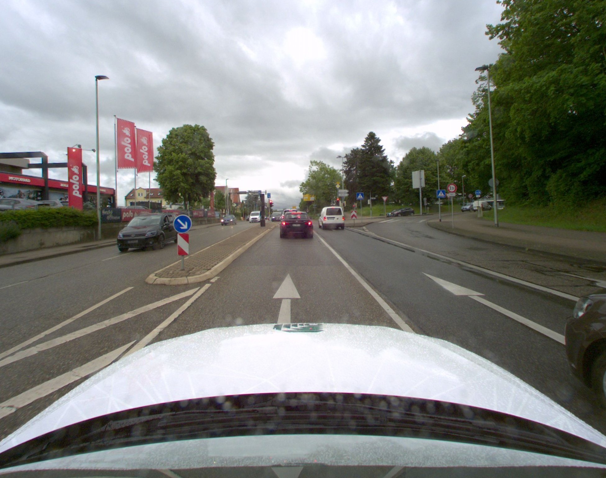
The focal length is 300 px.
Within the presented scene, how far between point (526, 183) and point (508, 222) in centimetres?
386

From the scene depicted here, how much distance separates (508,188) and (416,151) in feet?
130

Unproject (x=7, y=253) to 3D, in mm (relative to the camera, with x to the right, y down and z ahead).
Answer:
(-12630, 615, 12593)

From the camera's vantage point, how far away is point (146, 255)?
11.1 metres

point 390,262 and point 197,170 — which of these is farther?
point 197,170

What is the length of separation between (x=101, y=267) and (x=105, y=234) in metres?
12.9

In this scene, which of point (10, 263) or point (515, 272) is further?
point (10, 263)

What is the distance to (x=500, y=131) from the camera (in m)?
22.0

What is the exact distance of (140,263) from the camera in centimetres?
913

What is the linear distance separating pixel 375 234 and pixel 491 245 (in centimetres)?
655

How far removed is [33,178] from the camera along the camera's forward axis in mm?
32502

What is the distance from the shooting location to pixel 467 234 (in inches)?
632

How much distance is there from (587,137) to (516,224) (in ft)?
19.8

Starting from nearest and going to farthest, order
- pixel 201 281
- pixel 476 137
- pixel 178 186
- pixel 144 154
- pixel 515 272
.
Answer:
pixel 201 281
pixel 515 272
pixel 144 154
pixel 476 137
pixel 178 186

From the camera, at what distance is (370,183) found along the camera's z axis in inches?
2865

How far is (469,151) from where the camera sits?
36.0 metres

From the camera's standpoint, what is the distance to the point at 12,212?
42.3ft

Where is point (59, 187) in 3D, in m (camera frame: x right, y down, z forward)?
(-30.61, -6.40, 36.46)

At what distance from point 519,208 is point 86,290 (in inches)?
1279

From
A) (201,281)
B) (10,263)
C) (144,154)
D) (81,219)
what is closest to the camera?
(201,281)

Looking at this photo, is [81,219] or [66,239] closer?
[66,239]

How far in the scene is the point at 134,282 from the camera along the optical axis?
6.73 metres

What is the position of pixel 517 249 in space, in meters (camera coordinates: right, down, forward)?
(7.66, 0.34, 11.11)
